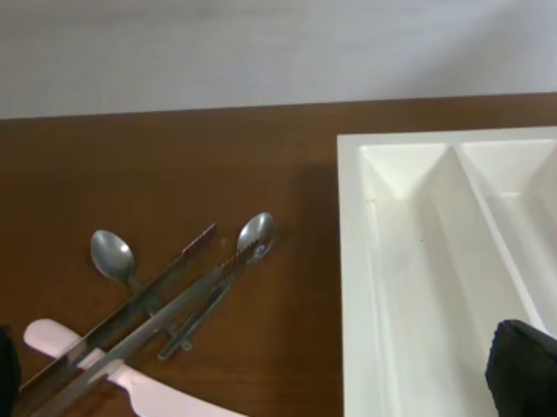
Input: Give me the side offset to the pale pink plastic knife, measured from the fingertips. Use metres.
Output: 0.050 m left
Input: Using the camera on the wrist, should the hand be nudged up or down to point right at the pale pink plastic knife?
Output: Down
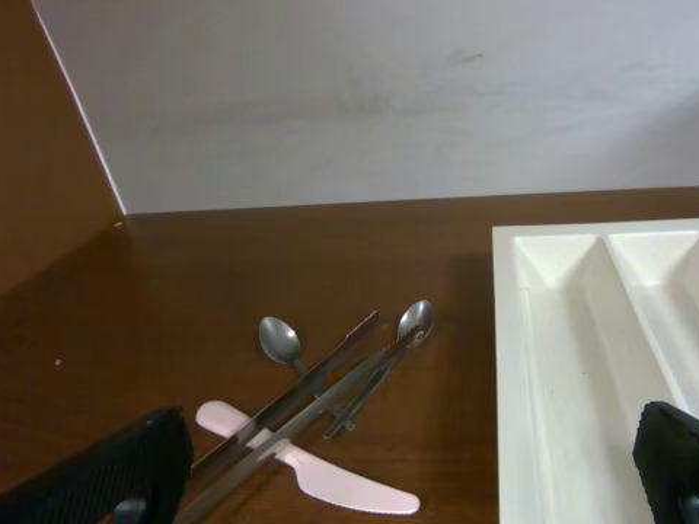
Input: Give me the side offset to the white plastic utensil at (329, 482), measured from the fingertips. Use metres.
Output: 0.050 m left
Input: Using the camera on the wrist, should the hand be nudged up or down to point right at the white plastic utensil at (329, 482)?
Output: Down
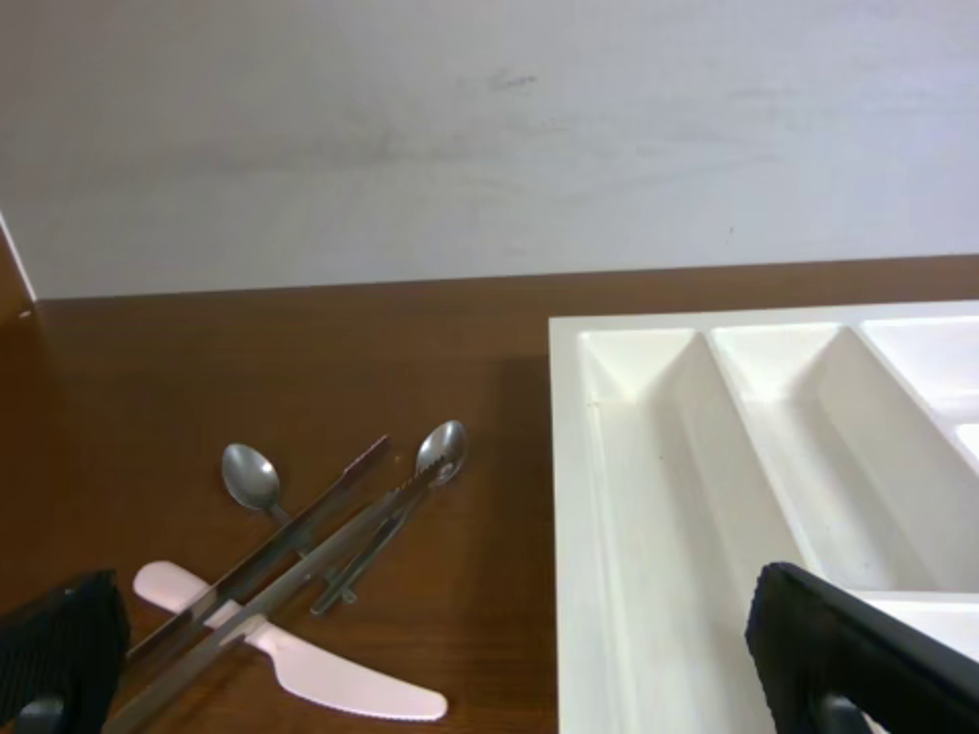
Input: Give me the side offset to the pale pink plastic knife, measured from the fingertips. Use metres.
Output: 0.051 m left
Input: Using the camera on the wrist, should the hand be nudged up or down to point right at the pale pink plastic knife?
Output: Down
